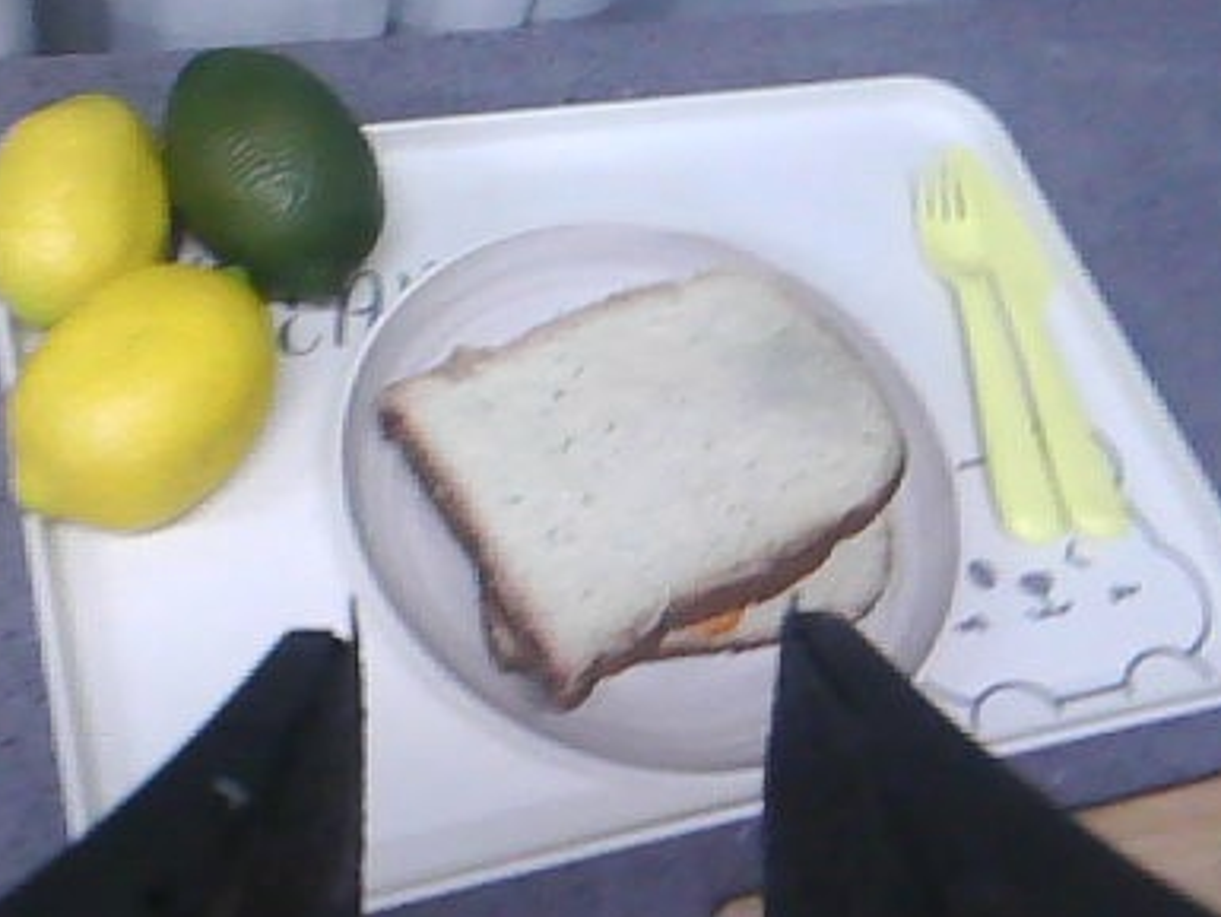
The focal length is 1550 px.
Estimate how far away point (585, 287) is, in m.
0.540
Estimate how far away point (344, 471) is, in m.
0.464
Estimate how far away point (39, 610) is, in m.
0.433
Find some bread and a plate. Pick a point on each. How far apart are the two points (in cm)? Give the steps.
Bread: at (639, 468), depth: about 44.5 cm
Plate: at (696, 712), depth: about 46.3 cm
Gap across the image: about 7.6 cm
Depth gap = 46.3 - 44.5 = 1.8 cm
Straight-line distance = sqrt(gap across the image^2 + depth gap^2) = sqrt(7.6^2 + 1.8^2) = 7.8 cm
